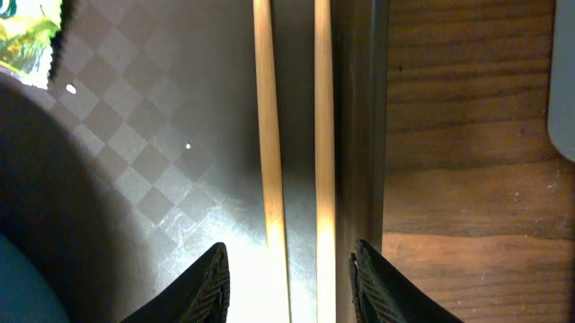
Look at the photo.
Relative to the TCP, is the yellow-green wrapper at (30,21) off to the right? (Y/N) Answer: N
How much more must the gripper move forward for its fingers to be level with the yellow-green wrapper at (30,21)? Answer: 44 millimeters
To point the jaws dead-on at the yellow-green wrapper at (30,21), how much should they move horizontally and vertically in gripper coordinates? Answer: 93 millimeters to the left and 73 millimeters up
